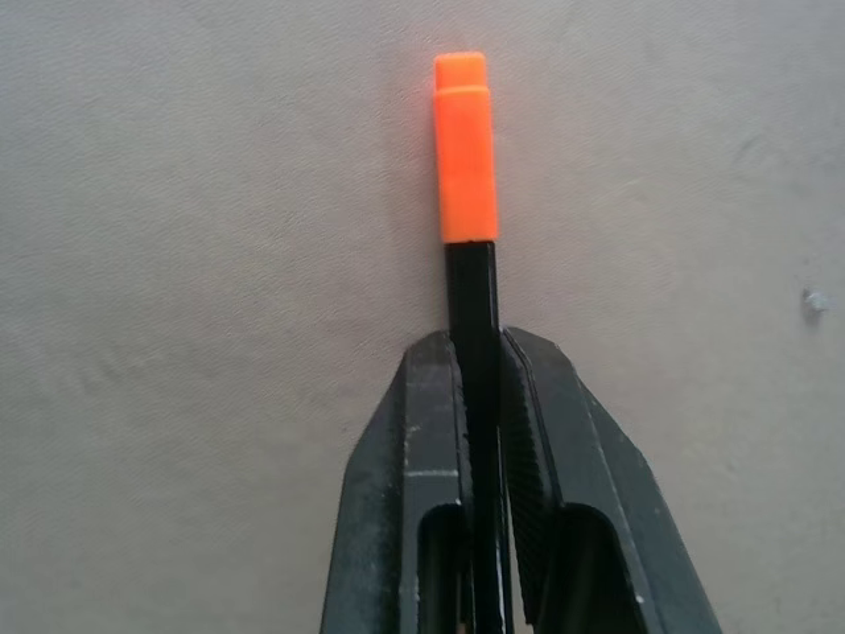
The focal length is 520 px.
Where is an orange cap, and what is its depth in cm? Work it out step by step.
Position in the image: (464, 145)
Opposite edges: (459, 53), (469, 240)
Size in the image = √((469 - 459)² + (240 - 53)²) = 187 px
Real size ≈ 3.5 cm
Depth = focal length · real size / size in the image = 520 · 3.5 / 187 = 9.7 cm
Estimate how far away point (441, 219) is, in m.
0.10
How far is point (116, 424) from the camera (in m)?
0.10
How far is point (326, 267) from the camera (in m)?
0.10
